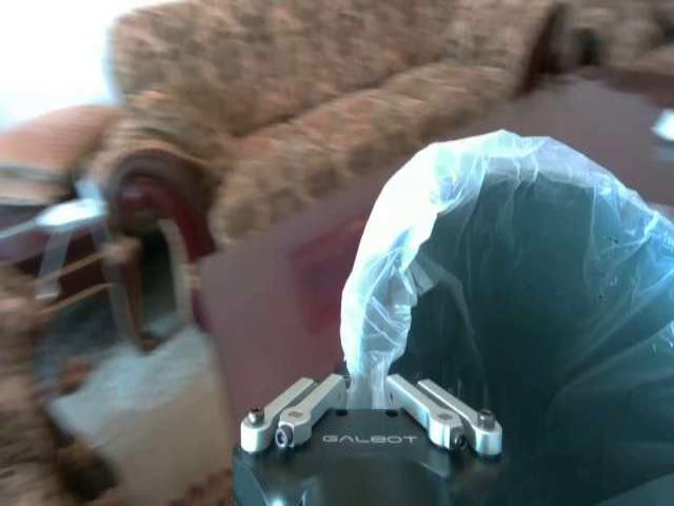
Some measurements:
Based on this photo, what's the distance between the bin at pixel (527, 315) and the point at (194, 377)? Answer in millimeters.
1376 mm

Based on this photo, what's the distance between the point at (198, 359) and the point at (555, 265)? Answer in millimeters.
1449 mm

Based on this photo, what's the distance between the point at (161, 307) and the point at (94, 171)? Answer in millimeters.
544 mm

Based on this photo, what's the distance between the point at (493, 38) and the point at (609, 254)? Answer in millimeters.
2001 mm

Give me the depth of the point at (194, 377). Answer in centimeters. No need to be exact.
140 cm

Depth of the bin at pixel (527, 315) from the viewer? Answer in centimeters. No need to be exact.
30 cm

